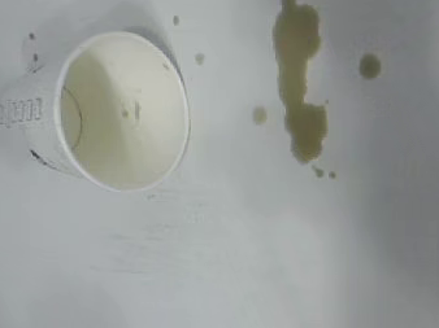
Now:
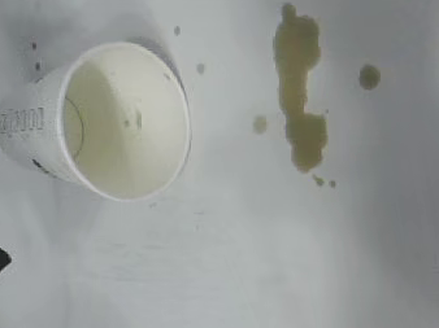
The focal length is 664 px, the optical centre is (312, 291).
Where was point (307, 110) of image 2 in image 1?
[306, 101]
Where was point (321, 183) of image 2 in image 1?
[321, 174]
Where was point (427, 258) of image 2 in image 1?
[428, 249]
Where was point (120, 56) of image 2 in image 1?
[118, 46]
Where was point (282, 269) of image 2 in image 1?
[282, 260]
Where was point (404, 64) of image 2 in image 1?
[404, 53]
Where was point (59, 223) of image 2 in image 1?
[57, 215]
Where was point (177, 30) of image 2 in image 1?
[176, 19]
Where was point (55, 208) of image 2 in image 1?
[53, 199]
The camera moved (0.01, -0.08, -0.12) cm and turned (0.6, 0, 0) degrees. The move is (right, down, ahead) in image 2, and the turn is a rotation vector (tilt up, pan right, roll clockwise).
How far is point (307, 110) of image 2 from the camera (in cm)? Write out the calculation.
Match in image 1: (306, 101)
Lens distortion: small
With the camera's turn undone = (306, 101) rotated by (-0.6, 0, 0) degrees = (306, 109)
Parallax in x = 306 - 307 = -1 px, too small to triangulate
Estimated depth ≈ 35.7 cm
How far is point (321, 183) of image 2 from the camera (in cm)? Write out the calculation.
Match in image 1: (321, 174)
Lens distortion: small
With the camera's turn undone = (321, 174) rotated by (-0.6, 0, 0) degrees = (321, 181)
Parallax in y = 181 - 183 = -2 px, too small to triangulate
Estimated depth ≈ 36.2 cm
